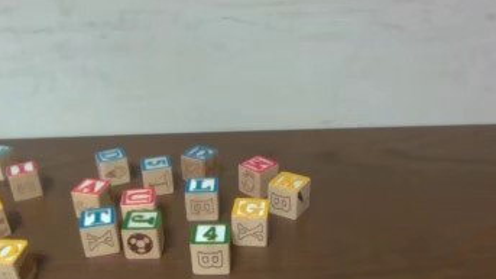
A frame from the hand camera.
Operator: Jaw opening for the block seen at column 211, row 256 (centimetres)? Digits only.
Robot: 2.9
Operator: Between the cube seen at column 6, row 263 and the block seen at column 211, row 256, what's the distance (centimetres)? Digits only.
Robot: 15.7
